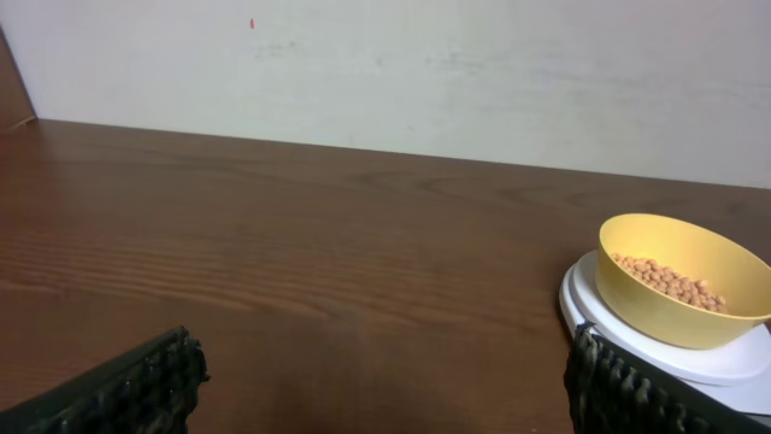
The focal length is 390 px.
Prompt: offset fingertips→the white scale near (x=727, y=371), gripper frame, all three axes
Answer in a sentence.
Response: For the tool tip to get to the white scale, move it 0.229 m to the right, 0.137 m down and 0.120 m forward.

Prompt: How far forward along the gripper's axis does the pale-yellow bowl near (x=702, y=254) sit relative to the gripper's fingertips? Answer in a sentence.
Response: Depth-wise, along the approach, the pale-yellow bowl lies in front of the fingers by 0.203 m.

Prompt: Which way should the end effector shift to line up with the pale-yellow bowl, left or right? Answer in a sentence.
Response: With the gripper as reference, the pale-yellow bowl sits to the right.

